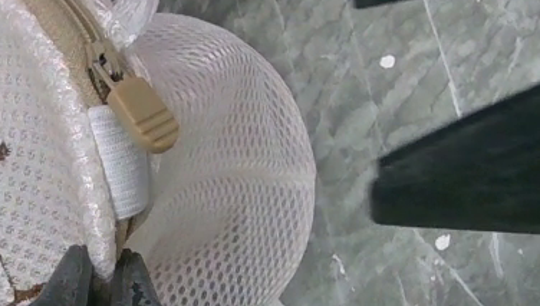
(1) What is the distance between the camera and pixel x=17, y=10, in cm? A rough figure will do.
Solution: About 14 centimeters from the camera.
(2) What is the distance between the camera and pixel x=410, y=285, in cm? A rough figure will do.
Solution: About 33 centimeters from the camera.
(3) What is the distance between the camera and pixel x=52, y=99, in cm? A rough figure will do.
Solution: About 13 centimeters from the camera.
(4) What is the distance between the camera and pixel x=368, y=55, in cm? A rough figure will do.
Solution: About 34 centimeters from the camera.
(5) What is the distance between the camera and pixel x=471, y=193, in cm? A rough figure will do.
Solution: About 8 centimeters from the camera.
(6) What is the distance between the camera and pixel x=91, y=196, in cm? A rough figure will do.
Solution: About 12 centimeters from the camera.
